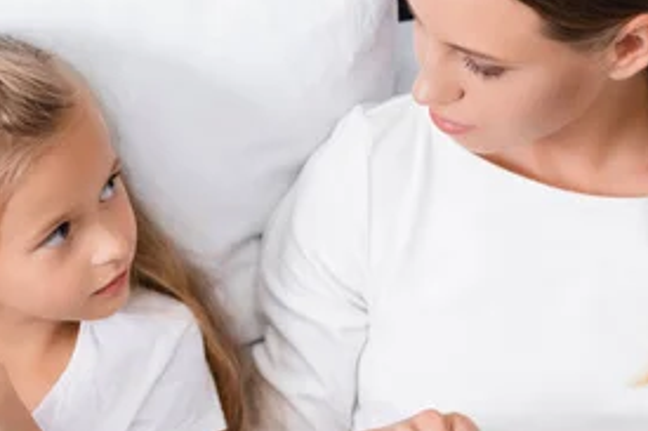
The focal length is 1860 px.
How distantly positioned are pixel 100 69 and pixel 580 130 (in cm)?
37

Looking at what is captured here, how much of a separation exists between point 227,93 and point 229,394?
0.23 metres

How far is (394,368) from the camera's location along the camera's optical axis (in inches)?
54.9

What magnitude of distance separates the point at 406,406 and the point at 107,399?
0.22 m

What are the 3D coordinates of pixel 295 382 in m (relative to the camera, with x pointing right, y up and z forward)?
(-0.02, -0.13, 1.42)

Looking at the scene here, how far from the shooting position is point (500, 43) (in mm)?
1254

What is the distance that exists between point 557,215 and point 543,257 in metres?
0.03

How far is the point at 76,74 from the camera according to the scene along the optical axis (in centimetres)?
137

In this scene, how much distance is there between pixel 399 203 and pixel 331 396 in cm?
16

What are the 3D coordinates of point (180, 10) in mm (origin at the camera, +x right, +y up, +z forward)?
(-110, 157, 1442)

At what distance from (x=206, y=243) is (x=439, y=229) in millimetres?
196

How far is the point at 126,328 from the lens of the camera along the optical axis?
1.37 metres

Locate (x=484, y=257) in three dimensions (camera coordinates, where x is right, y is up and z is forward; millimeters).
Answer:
(119, -31, 1382)

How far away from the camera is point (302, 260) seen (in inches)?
55.8

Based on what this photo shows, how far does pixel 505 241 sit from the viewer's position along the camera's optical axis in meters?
1.38

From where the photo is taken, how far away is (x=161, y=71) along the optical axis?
56.6 inches

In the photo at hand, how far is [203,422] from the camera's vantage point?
1.39 m

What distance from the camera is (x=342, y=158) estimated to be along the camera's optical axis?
1421 mm
